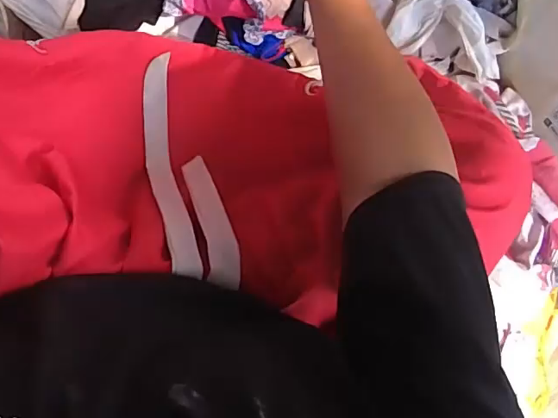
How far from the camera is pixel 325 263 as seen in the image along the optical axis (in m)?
0.481

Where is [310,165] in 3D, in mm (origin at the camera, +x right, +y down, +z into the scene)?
(33, -43, 548)

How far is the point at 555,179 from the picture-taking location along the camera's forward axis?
0.751m

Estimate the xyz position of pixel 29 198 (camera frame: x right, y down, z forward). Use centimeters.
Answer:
(-19.8, -0.6, 39.1)

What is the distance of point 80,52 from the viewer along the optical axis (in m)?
0.487

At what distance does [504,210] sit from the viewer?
47.2cm

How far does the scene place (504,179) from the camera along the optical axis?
0.471 metres

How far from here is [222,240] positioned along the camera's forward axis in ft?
1.603

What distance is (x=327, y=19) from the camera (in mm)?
474

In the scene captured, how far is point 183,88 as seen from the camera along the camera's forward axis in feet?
1.976

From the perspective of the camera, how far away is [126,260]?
0.445m
